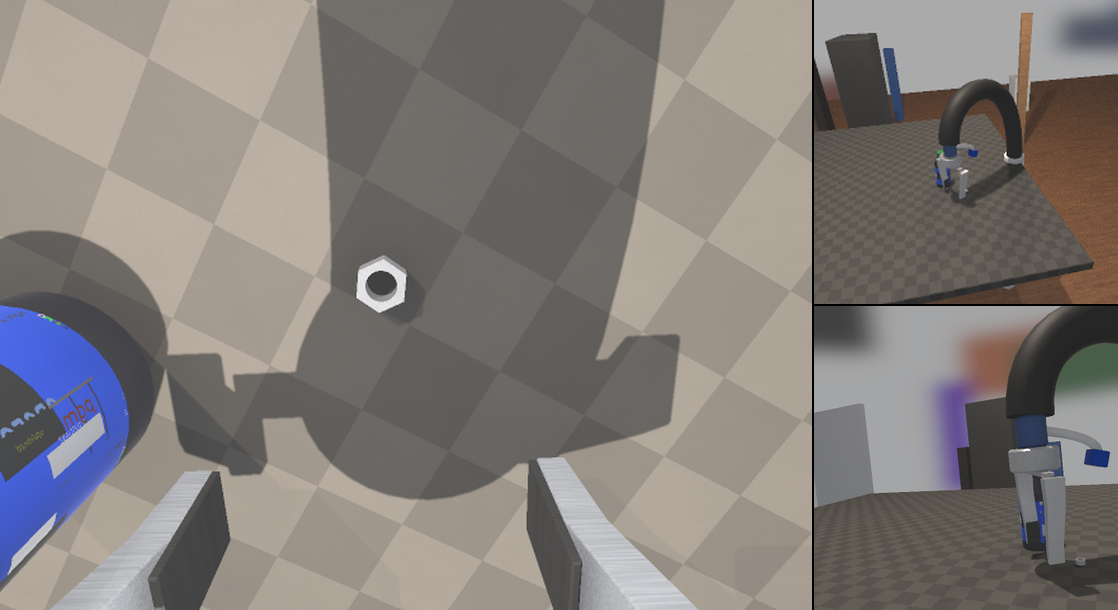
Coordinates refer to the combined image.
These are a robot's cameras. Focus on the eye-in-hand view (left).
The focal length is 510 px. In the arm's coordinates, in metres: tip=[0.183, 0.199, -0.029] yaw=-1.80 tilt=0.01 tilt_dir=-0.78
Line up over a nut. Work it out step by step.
Nut: at (381, 299)
Spot straight below the gripper: (379, 448)
Error right in the image ≈ 0.003 m
Error up in the image ≈ 0.049 m
Image right, in the arm's axes = (cos(yaw), sin(yaw)) = (cos(-1.80), sin(-1.80)) = (-0.227, -0.974)
Image up, in the arm's axes = (-sin(yaw), cos(yaw)) = (0.974, -0.227)
Move = error right × image right + error up × image up = 0.003 × (-0.227, -0.974) + 0.049 × (0.974, -0.227) = (0.047, -0.014) m
New position = tip + move = (0.183, 0.199) + (0.047, -0.014) = (0.230, 0.185) m
Length of the move = √(0.047² + (-0.014)²) = 0.049 m
Lined up before the move (within 0.02 m)? 0.049 ≥ 0.02, so no
